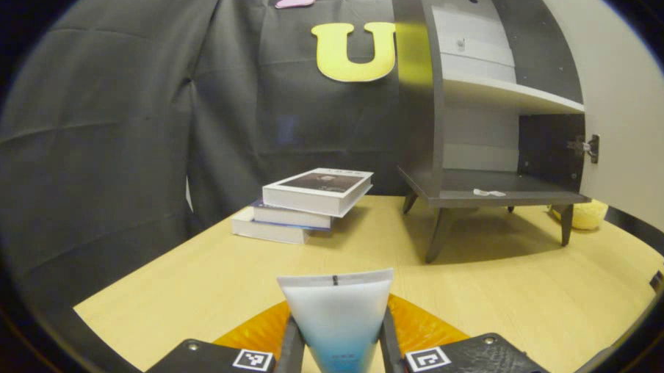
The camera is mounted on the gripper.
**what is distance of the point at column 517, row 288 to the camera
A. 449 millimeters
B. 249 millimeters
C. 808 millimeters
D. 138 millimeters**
B.

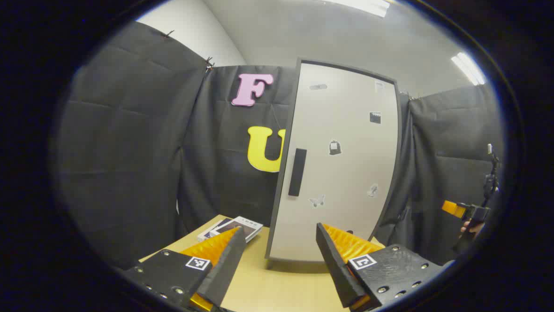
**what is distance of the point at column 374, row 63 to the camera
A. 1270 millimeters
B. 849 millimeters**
A.

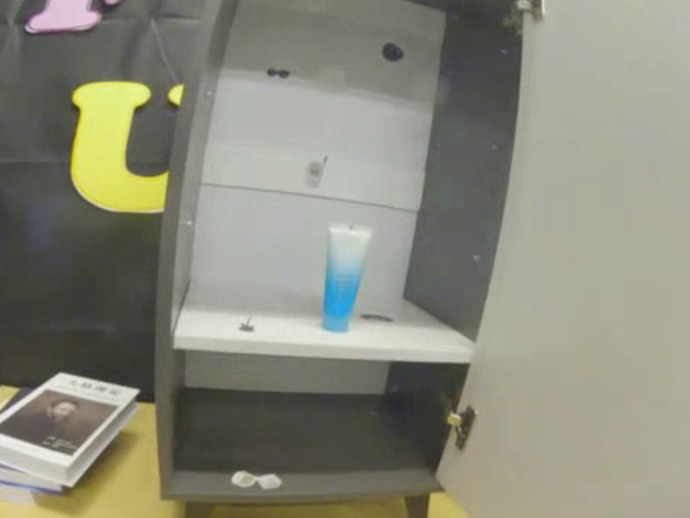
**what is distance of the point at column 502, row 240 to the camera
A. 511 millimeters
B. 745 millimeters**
A.

